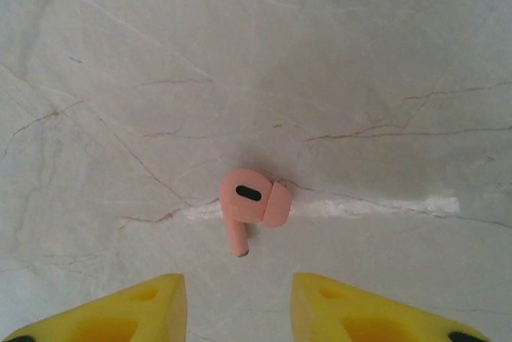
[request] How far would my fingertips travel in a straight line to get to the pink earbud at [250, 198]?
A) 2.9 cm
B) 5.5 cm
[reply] A) 2.9 cm
